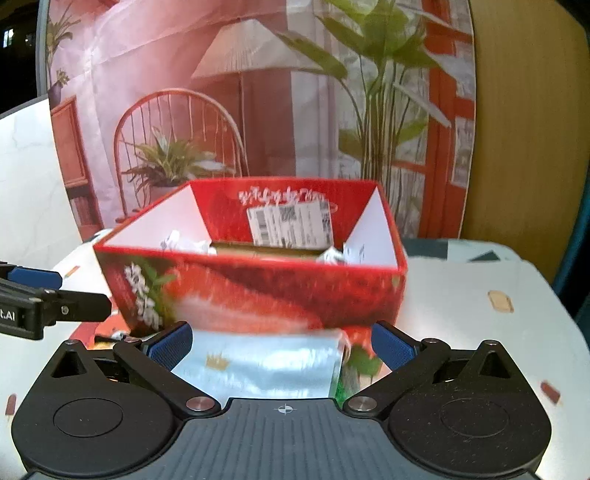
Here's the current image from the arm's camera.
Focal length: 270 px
point column 213, row 292 depth from viewpoint: 9.1 in
point column 339, row 160 ↔ point column 195, row 298 distance: 17.8 in
point column 339, row 160 depth estimate: 22.2 in
range point column 409, row 244 to point column 118, row 397: 20.3 in
point column 118, row 397/point column 195, row 298 farther from lens: Point column 195, row 298
camera-to-point column 514, row 181 distance: 17.6 in
